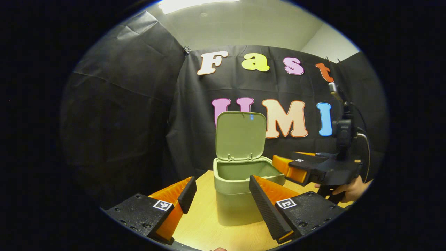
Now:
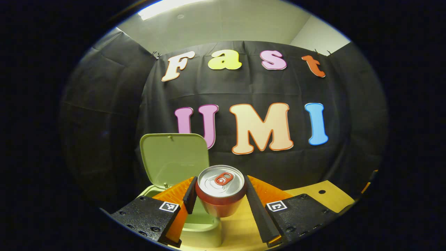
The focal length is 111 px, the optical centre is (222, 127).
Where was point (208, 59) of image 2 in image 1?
[241, 59]
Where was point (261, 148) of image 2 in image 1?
[285, 134]
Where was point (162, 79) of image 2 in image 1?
[197, 72]
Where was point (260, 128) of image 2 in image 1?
[284, 119]
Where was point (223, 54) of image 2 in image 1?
[253, 57]
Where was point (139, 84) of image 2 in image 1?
[174, 74]
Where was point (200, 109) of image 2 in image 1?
[237, 101]
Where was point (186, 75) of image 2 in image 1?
[222, 71]
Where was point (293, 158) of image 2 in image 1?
[307, 144]
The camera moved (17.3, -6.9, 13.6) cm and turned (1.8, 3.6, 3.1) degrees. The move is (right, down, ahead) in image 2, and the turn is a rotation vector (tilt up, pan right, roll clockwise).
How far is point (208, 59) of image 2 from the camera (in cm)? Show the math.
Same point in image 1: (241, 59)
Lens distortion: too large to triangulate
Depth ~ 65.5 cm
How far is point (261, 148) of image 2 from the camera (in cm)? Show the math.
Same point in image 1: (285, 134)
Lens distortion: too large to triangulate
Depth ~ 56.5 cm
